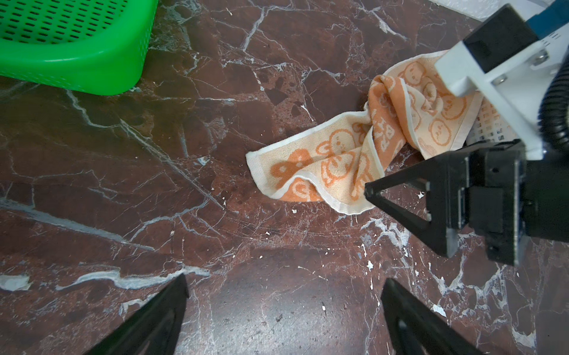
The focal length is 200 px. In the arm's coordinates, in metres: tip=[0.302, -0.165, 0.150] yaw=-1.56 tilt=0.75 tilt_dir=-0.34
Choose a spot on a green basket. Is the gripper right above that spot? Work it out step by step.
Green basket: at (74, 45)
Going straight down, the gripper lands at: (242, 254)
Gap right in the image ≈ -0.125 m
Gap up in the image ≈ 0.134 m
Image right, in the arm's axes = (cos(yaw), sin(yaw)) = (cos(-1.56), sin(-1.56)) = (0.011, -1.000)
Image up, in the arm's axes = (-sin(yaw), cos(yaw)) = (1.000, 0.011)
Move = gap right × image right + gap up × image up = -0.125 × (0.011, -1.000) + 0.134 × (1.000, 0.011) = (0.133, 0.126) m
Goal = tip + move = (0.302, -0.165) + (0.133, 0.126) = (0.435, -0.039) m
Distance to move = √(0.133² + 0.126²) = 0.183 m
Lined up (within 0.02 m)? 0.183 ≥ 0.02, so no
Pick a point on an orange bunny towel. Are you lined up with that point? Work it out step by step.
Orange bunny towel: at (319, 165)
Going straight down, the gripper lands at: (242, 254)
Gap right in the image ≈ 0.089 m
Gap up in the image ≈ 0.098 m
Image right, in the arm's axes = (cos(yaw), sin(yaw)) = (cos(-1.56), sin(-1.56)) = (0.011, -1.000)
Image up, in the arm's axes = (-sin(yaw), cos(yaw)) = (1.000, 0.011)
Move = gap right × image right + gap up × image up = 0.089 × (0.011, -1.000) + 0.098 × (1.000, 0.011) = (0.099, -0.088) m
Goal = tip + move = (0.302, -0.165) + (0.099, -0.088) = (0.401, -0.253) m
Distance to move = √(0.099² + (-0.088)²) = 0.132 m
Lined up (within 0.02 m)? 0.132 ≥ 0.02, so no
